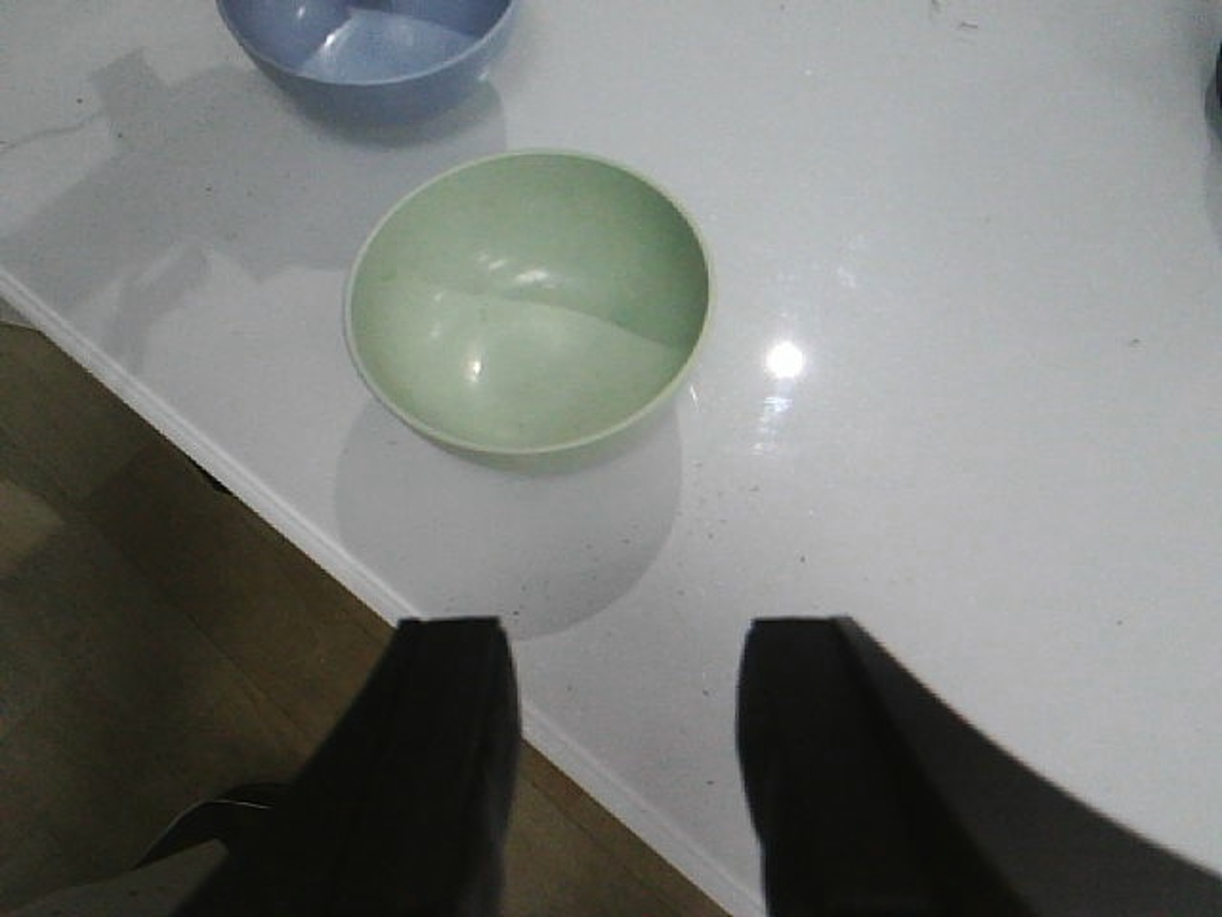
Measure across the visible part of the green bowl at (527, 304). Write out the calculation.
True size ≈ 13.0 cm
Opposite edges: (346, 303), (707, 303)
Apparent size = 707 - 346 = 361 px
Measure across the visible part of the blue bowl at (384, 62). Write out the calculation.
True size ≈ 10.3 cm
Opposite edges: (254, 62), (491, 62)
Apparent size = 491 - 254 = 237 px
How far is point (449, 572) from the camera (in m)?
0.353
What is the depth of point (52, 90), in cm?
48.1
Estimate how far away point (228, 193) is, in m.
0.444
